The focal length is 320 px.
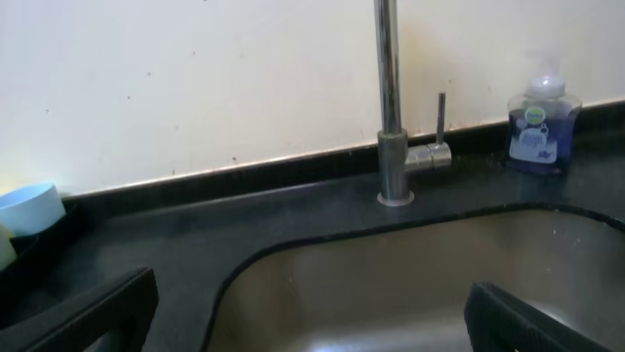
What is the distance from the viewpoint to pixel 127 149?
48.4cm

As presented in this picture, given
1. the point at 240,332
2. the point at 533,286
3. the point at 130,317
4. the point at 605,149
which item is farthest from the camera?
the point at 605,149

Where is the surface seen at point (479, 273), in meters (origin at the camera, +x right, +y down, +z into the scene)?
(0.226, 0.127, 0.428)

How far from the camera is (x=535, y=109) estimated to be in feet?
1.446

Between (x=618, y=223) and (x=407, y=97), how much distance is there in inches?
11.54

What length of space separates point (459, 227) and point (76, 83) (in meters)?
0.550

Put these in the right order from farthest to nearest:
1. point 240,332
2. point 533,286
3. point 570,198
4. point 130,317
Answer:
point 533,286, point 570,198, point 240,332, point 130,317

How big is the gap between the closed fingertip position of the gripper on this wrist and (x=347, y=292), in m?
0.352

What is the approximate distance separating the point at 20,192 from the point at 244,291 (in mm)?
377

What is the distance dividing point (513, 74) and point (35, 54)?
683 millimetres

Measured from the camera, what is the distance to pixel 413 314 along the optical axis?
449mm

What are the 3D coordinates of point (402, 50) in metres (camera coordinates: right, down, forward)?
(0.133, -0.186, 0.462)

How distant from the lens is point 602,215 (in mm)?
359

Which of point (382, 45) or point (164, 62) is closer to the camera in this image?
point (382, 45)

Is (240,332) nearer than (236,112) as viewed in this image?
Yes

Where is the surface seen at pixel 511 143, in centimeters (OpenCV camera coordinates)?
(30.3, -5.4, 48.2)

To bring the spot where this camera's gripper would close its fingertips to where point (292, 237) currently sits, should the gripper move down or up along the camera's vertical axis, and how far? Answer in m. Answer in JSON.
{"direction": "down", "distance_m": 0.038}

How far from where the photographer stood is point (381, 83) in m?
0.384

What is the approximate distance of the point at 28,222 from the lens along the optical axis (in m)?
0.431

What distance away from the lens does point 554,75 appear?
0.434m

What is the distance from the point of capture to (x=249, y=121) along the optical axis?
0.477 m

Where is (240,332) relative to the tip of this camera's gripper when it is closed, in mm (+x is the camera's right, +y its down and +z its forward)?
(-80, 140, 265)

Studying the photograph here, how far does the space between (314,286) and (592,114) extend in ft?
1.714

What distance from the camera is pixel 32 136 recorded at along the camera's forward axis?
46.9 cm

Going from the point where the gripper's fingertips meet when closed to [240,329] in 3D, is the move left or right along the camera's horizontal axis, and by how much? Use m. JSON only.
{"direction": "left", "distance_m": 0.080}

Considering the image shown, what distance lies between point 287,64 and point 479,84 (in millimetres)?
296

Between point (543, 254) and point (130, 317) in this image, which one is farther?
point (543, 254)
